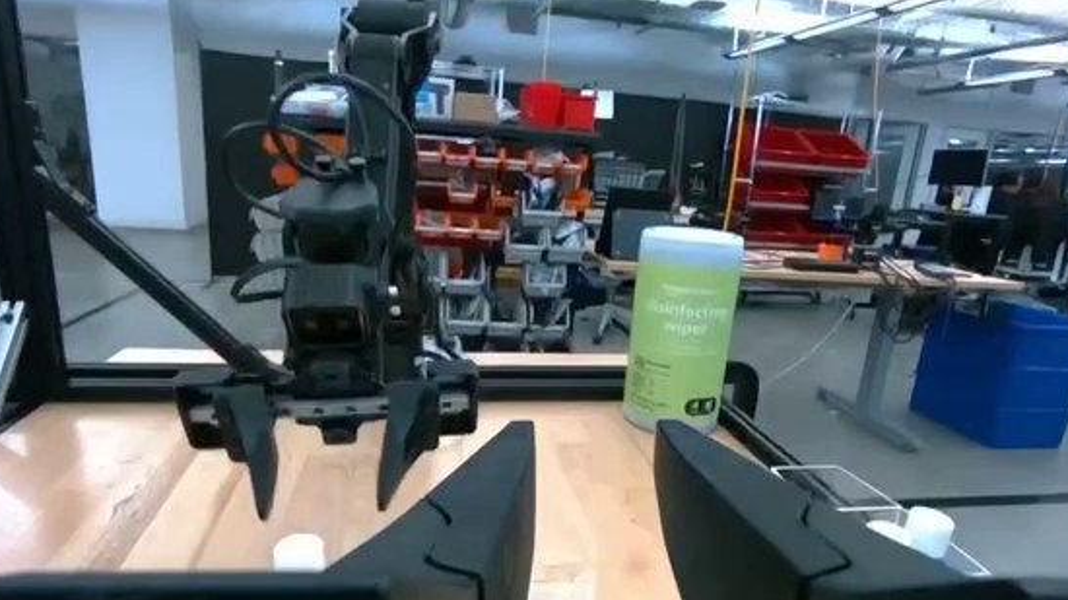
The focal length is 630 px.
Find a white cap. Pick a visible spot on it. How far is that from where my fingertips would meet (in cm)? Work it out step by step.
Where the fingertips would meet: pixel (593, 443), depth ≈ 10.9 cm
White cap: pixel (929, 525), depth ≈ 35.4 cm
Forward = object depth − fingertip depth = 35.4 − 10.9 = 24.5 cm
Right of the fingertips ≈ 21.5 cm
Down from the fingertips ≈ 8.9 cm
Total distance = √(forward² + right² + down²) = √(24.5² + 21.5² + 8.9²) = 33.8 cm
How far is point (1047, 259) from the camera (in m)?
3.63
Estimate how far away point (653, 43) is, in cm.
505.6
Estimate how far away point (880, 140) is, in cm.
517.7
